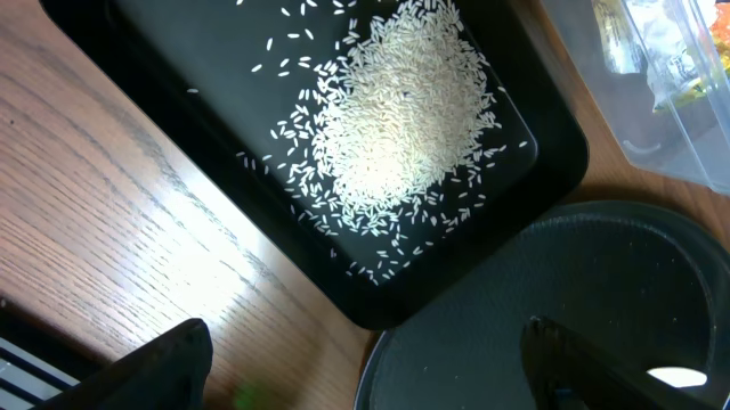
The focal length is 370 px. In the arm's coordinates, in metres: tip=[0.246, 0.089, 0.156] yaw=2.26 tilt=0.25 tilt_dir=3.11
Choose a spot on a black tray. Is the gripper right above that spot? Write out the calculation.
Black tray: at (168, 46)
Going straight down, the gripper lands at: (328, 190)
Gap right in the image ≈ -0.093 m
Gap up in the image ≈ 0.091 m
Image right, in the arm's axes = (cos(yaw), sin(yaw)) = (cos(2.26), sin(2.26)) = (-0.636, 0.772)
Image up, in the arm's axes = (-sin(yaw), cos(yaw)) = (-0.772, -0.636)
Move = gap right · image right + gap up · image up = -0.093 · (-0.636, 0.772) + 0.091 · (-0.772, -0.636) = (-0.011, -0.130) m
New position = tip + move = (0.246, 0.089) + (-0.011, -0.130) = (0.235, -0.041) m
Distance to move = √((-0.011)² + (-0.130)²) = 0.130 m
Lined up (within 0.02 m)? 0.130 ≥ 0.02, so no
